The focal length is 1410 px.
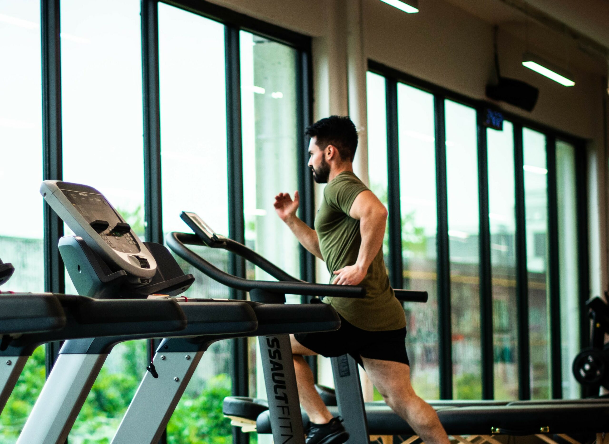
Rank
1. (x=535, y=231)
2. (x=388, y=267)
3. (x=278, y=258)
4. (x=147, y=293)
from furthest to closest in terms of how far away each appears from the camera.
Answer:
(x=535, y=231) > (x=388, y=267) > (x=278, y=258) > (x=147, y=293)

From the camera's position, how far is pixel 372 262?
489cm

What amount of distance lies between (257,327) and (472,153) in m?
8.91

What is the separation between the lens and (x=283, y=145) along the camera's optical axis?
8.71m

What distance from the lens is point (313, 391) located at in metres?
4.90

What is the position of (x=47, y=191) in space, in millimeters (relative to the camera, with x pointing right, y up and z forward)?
(-598, 71, 3289)

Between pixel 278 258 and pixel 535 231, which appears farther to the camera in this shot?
pixel 535 231

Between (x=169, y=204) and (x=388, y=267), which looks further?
(x=388, y=267)

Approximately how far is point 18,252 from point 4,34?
3.07ft

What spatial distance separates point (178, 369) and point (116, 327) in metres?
1.00

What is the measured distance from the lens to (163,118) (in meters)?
7.28

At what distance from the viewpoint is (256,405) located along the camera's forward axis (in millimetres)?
6154

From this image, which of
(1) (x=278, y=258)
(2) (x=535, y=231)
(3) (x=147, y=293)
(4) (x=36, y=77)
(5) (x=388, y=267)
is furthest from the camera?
(2) (x=535, y=231)

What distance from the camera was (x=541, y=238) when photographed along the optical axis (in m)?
13.7

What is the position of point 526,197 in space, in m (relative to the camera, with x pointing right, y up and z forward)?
(2.10, 0.24, 13.34)

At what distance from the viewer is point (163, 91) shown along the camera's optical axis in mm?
7332

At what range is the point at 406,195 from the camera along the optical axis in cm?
1043

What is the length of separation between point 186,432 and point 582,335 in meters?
7.89

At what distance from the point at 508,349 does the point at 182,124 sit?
5713 millimetres

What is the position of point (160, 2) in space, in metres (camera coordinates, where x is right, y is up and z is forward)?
(-0.75, 1.15, 7.38)

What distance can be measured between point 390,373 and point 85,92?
2.52 meters

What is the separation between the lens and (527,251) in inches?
519

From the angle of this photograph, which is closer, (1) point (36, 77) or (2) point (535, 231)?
(1) point (36, 77)
